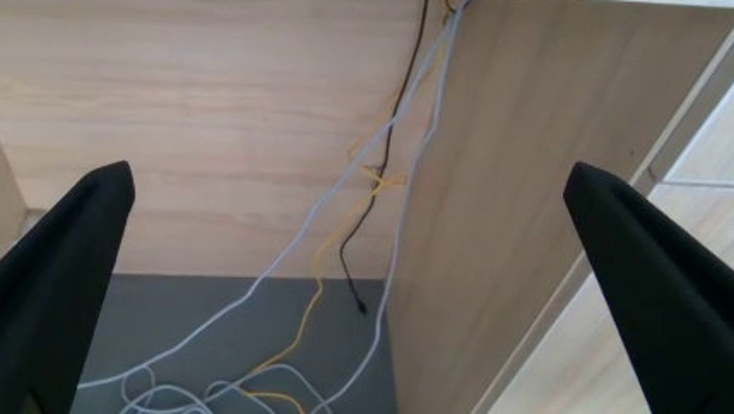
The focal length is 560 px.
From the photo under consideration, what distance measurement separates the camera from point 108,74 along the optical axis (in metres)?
0.866

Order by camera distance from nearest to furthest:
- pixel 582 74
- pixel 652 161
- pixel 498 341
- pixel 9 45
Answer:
1. pixel 652 161
2. pixel 582 74
3. pixel 498 341
4. pixel 9 45

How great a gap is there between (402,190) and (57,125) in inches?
24.24

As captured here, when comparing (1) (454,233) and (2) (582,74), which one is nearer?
(2) (582,74)

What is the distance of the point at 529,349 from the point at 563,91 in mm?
258

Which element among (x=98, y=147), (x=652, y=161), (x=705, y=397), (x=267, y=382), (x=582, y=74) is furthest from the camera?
(x=267, y=382)

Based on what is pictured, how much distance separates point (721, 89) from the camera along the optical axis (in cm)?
36.7

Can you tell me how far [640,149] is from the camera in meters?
0.443

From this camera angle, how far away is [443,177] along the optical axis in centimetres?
88.7

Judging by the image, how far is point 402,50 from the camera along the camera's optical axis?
88.0cm

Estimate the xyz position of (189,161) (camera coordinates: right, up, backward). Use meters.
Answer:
(-0.313, 0.077, -1.010)

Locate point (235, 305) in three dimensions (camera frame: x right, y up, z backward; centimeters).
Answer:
(-27.4, -21.1, -120.3)

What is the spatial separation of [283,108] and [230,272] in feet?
1.497

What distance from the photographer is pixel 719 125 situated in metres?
0.377

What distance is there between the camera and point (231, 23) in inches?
32.55

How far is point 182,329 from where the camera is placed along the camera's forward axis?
3.797ft

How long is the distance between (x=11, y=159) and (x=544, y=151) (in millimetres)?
883

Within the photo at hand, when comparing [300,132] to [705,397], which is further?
[300,132]

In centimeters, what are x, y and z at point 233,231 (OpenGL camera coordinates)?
(-26.5, -5.4, -115.0)

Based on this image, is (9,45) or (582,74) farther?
(9,45)

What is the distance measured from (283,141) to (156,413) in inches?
21.86

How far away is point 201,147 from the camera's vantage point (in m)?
0.989

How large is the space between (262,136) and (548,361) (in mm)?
587
